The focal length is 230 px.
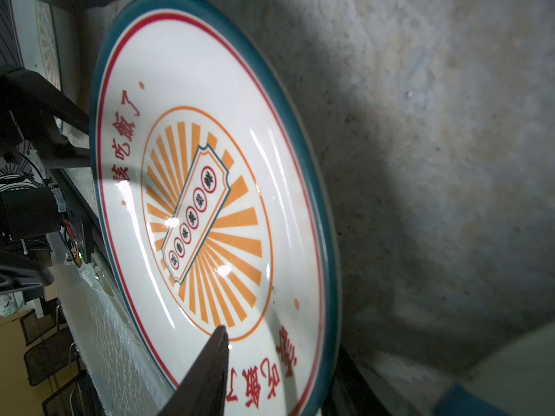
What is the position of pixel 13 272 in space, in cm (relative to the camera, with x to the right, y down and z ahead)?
(-13.2, 3.0, 11.1)

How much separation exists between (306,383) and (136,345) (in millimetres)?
252

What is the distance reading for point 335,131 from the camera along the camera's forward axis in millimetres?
79

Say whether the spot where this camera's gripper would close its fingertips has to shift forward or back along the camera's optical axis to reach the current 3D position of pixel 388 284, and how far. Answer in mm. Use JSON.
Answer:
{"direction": "back", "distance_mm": 17}

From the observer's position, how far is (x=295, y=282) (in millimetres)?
85

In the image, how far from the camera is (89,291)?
361mm

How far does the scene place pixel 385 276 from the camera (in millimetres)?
79

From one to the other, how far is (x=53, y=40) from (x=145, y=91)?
0.17m

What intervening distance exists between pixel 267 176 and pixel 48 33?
0.27 metres

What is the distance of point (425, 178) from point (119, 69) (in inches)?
6.02

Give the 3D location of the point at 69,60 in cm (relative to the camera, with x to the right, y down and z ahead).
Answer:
(-18.5, -12.3, 19.9)

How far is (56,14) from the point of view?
0.18m

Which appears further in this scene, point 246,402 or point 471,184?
point 246,402

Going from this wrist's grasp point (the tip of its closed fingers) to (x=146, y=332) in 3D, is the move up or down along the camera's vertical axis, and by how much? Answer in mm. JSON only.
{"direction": "down", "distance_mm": 41}

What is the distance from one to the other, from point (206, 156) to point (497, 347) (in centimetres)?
11.8

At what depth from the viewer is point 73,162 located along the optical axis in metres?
0.18

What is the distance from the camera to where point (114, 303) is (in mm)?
280

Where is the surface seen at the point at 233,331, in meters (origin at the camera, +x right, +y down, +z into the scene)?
(-0.023, 0.061, 0.124)

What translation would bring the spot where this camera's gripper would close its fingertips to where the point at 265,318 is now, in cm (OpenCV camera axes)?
(-0.2, -0.4, 0.9)

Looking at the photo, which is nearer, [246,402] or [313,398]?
[313,398]

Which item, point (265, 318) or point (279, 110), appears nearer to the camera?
point (279, 110)

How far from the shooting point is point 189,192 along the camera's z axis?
0.13m

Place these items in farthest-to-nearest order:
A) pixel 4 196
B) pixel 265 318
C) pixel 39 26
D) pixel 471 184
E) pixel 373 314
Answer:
pixel 4 196, pixel 39 26, pixel 265 318, pixel 373 314, pixel 471 184

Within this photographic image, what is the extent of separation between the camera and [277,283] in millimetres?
95

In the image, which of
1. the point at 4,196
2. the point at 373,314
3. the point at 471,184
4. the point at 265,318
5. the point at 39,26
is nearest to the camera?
the point at 471,184

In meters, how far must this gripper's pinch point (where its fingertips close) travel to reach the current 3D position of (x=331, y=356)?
0.03
